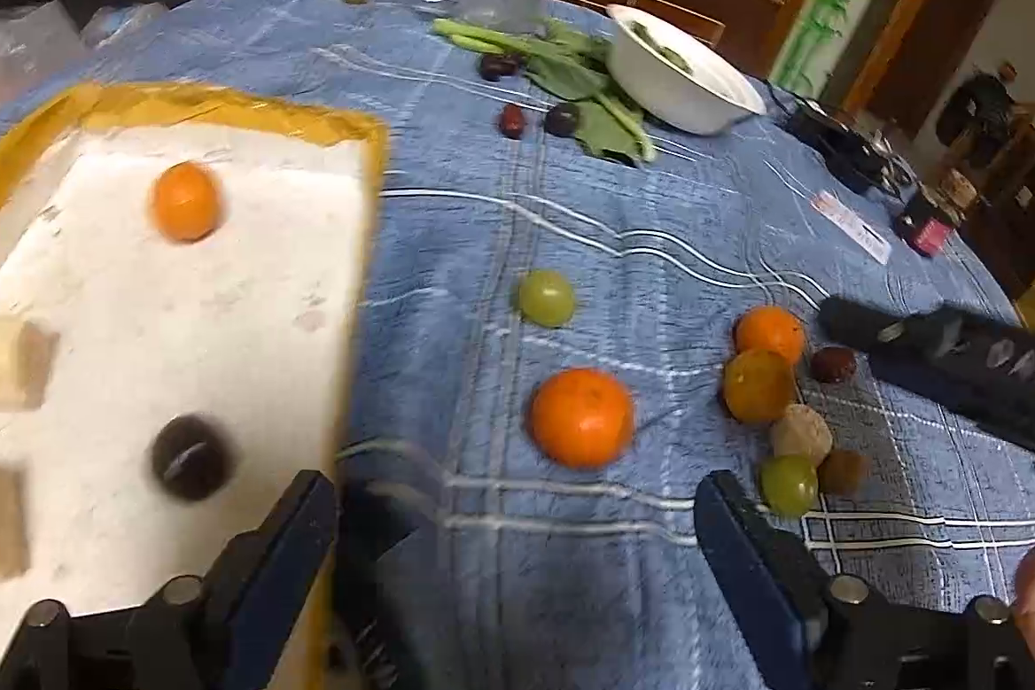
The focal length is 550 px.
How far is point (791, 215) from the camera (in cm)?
37.4
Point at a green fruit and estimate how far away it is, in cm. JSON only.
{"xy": [546, 298], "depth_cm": 22.5}
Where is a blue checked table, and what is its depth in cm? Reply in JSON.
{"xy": [608, 229], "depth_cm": 28.8}
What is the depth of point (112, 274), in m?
0.187
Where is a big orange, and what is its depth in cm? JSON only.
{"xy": [581, 417], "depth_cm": 17.8}
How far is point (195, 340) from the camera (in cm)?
18.2
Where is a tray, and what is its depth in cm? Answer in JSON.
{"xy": [236, 105], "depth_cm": 22.7}
